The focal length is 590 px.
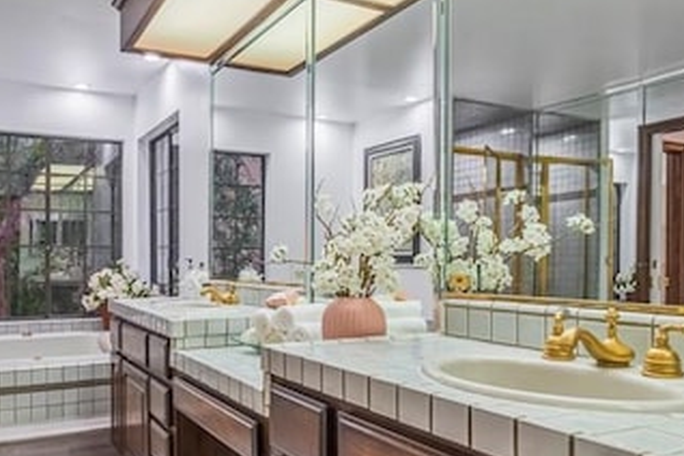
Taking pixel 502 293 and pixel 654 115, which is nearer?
pixel 654 115

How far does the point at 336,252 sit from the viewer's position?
178cm

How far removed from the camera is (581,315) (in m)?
1.40

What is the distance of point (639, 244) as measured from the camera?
1.37 m

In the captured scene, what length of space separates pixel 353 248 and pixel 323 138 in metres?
0.93

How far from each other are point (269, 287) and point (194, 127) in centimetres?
129

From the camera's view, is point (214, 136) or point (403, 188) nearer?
point (403, 188)

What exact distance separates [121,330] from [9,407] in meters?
0.80

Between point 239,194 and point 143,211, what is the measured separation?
2.23 m

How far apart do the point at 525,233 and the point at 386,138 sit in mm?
721

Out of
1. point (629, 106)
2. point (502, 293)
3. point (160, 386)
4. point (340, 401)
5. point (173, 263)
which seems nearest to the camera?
point (340, 401)

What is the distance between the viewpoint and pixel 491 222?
69.1 inches

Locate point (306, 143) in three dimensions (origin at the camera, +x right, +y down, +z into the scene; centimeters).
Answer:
(-17, -37, 265)

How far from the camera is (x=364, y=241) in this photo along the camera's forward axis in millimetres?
1728

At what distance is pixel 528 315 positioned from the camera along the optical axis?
1.54 meters

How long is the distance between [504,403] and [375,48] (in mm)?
1694

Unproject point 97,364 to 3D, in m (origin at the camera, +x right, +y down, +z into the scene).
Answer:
(-1.45, 0.81, 3.31)

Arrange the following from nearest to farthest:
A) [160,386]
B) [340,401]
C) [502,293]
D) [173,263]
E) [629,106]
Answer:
[340,401] → [629,106] → [502,293] → [160,386] → [173,263]

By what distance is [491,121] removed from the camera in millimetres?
1768

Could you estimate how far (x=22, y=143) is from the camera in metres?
4.69

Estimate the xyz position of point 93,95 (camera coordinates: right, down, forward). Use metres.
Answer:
(-2.14, -1.13, 4.92)

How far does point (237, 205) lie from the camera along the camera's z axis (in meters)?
3.09

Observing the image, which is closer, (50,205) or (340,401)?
(340,401)
